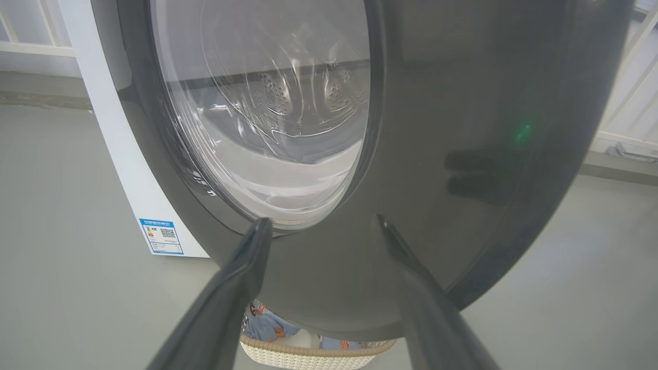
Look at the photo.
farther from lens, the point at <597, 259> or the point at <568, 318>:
The point at <597, 259>.
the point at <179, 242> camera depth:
533 millimeters.
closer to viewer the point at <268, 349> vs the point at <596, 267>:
The point at <268, 349>.
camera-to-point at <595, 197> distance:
1099 millimeters.
